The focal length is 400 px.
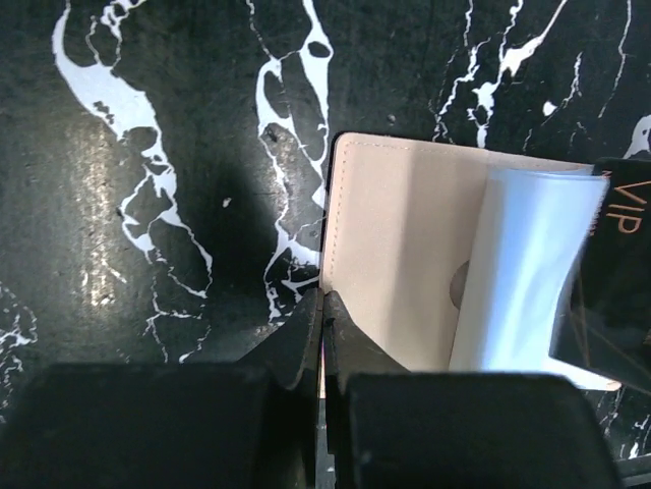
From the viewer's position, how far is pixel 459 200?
154 millimetres

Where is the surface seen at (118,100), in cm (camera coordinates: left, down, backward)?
(6.0, -4.3, -11.4)

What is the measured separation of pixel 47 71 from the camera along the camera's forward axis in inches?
4.21

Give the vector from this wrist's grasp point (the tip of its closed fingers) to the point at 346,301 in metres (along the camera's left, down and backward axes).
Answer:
(-0.009, 0.001, -0.005)

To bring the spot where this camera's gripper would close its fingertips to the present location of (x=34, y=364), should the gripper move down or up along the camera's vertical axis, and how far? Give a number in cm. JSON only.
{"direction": "down", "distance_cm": 1.9}

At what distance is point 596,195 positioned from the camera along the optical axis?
0.461ft

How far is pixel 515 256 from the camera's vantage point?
13.7cm

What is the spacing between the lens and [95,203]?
0.393ft

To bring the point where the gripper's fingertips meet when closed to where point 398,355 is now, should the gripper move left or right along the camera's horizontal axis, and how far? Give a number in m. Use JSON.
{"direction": "right", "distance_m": 0.032}

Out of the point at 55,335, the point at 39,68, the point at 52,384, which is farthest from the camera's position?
the point at 55,335

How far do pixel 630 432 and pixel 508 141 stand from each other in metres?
0.217

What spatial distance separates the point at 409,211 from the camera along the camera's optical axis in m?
0.150

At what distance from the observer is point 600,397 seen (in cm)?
22.7

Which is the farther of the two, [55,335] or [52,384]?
[55,335]

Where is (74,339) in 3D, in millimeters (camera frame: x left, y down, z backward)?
(84, 30, -130)

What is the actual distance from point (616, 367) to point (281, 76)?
156 mm

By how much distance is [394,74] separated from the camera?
135 mm

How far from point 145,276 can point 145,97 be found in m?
0.056

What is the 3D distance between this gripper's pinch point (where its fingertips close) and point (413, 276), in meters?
0.038

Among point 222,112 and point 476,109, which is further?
point 476,109

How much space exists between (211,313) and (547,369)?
0.135 metres

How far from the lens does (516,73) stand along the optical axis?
148 mm

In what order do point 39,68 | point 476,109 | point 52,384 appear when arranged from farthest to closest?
point 476,109 > point 39,68 > point 52,384

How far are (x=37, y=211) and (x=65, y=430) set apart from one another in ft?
0.363

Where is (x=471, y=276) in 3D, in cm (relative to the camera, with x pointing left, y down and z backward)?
(-5.5, 1.1, -15.1)

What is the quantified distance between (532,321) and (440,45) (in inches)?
4.16
